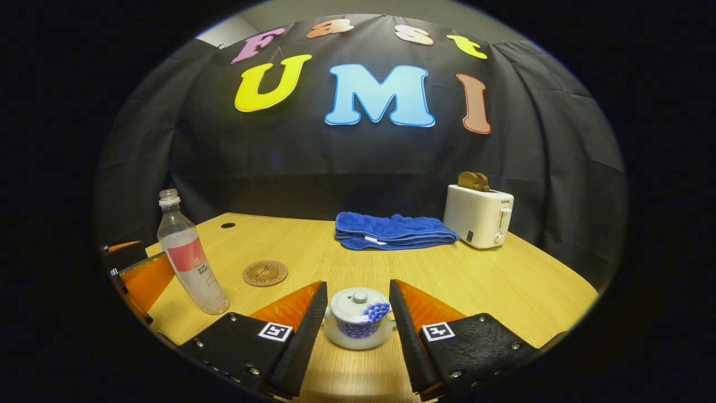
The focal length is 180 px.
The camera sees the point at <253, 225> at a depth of 22.0 inches.
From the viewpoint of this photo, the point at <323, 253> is 15.6 inches away.
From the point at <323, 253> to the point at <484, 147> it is 28.4 inches.
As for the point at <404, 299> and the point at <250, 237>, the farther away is the point at <250, 237>.
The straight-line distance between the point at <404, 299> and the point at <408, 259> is 11.2 inches.
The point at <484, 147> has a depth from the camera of 21.6 inches.
